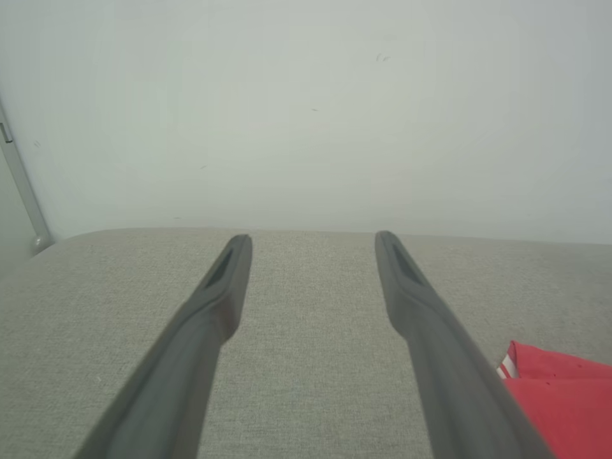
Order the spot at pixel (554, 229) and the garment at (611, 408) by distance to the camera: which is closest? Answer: the garment at (611, 408)
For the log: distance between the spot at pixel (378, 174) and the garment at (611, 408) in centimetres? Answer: ~47.4 centimetres
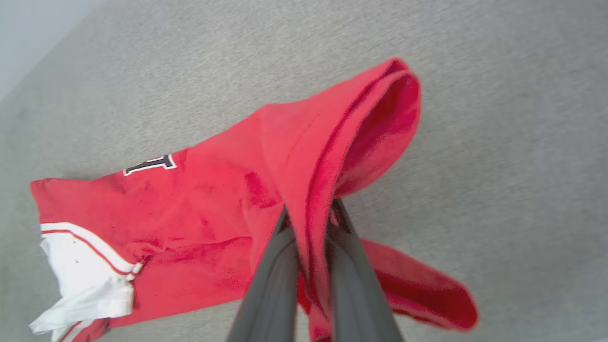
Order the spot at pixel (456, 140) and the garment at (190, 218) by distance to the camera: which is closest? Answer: the spot at pixel (456, 140)
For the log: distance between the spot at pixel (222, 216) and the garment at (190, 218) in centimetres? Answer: ~3.4 centimetres
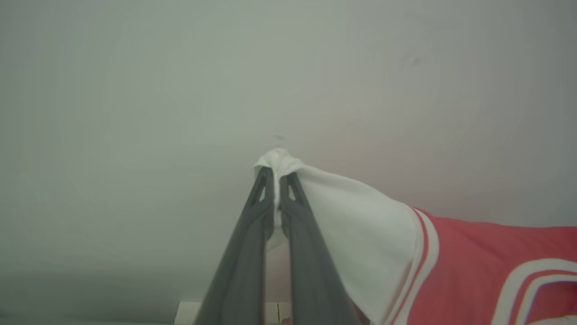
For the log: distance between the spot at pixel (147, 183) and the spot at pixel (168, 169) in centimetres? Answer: ~4.0 centimetres
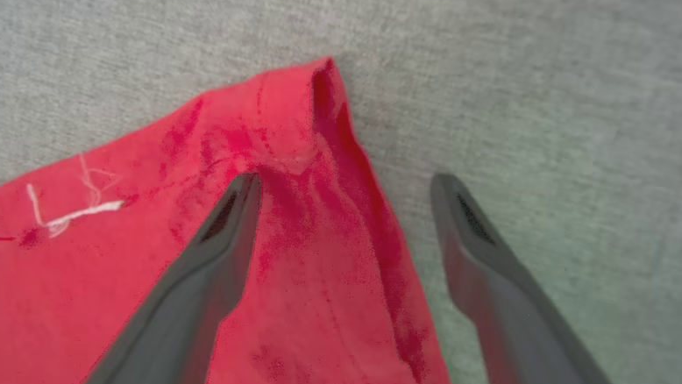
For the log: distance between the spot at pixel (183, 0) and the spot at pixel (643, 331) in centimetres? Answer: ~14.2 centimetres
